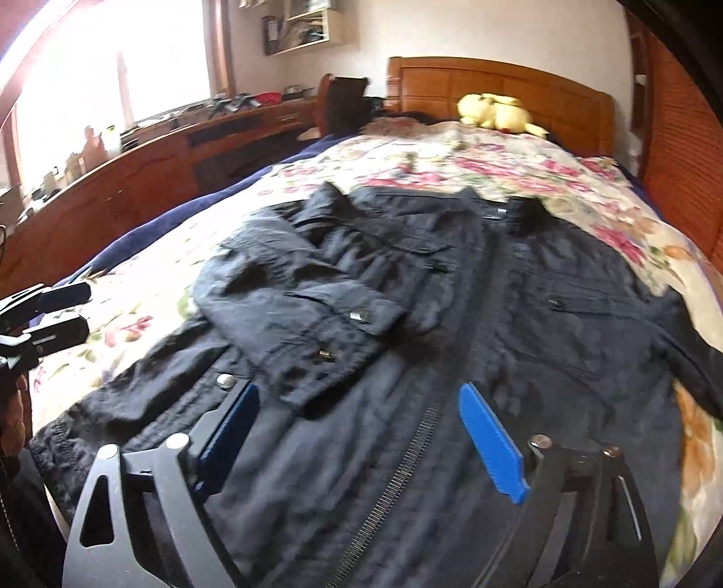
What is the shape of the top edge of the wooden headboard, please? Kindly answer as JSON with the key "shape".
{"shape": "gently curved"}
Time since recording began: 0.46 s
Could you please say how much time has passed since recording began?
0.46 s
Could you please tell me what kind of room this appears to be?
A bedroom
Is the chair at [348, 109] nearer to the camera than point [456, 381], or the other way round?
point [456, 381]
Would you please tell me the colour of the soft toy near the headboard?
Pale yellow
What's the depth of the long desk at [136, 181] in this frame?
765 mm
